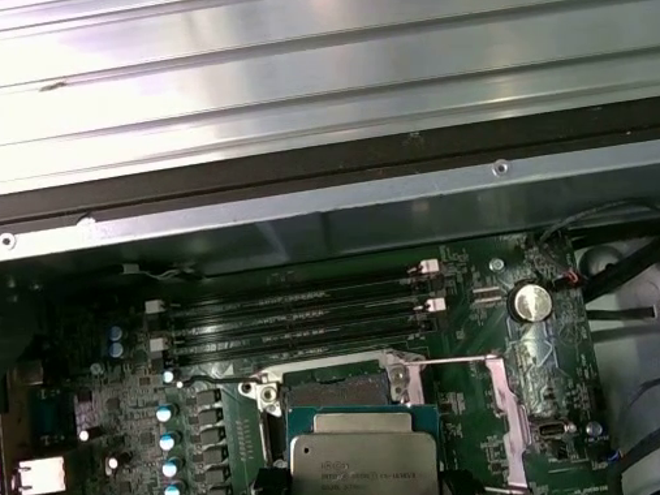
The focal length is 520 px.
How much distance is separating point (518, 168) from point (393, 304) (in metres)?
0.151

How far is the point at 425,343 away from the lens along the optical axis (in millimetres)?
280

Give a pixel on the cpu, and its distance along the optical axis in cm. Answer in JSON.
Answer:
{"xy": [365, 493], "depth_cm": 14.5}

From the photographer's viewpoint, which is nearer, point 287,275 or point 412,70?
point 287,275

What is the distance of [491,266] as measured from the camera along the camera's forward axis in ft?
0.938

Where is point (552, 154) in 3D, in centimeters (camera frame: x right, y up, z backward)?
(6.0, 2.5, -14.1)

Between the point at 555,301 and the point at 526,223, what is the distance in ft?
0.157

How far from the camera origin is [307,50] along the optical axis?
0.330 m

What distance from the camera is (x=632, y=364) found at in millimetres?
291

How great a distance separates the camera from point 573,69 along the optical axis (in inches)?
12.74

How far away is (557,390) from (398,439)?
0.165 metres

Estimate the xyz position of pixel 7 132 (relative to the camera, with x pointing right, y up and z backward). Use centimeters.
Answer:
(-20.8, 7.4, -33.0)

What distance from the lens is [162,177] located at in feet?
0.469

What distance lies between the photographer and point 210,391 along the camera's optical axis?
0.273 meters

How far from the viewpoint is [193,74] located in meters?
0.331

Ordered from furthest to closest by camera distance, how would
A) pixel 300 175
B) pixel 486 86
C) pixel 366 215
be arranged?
1. pixel 486 86
2. pixel 366 215
3. pixel 300 175

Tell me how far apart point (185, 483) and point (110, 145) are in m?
0.209

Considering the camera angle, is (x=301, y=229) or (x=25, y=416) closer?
(x=301, y=229)
